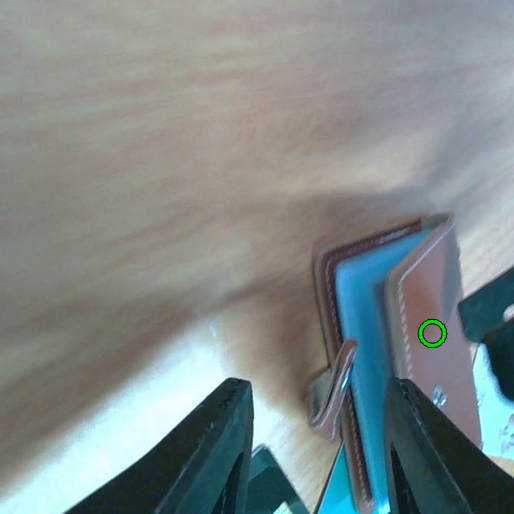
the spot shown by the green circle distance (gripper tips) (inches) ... 2.9
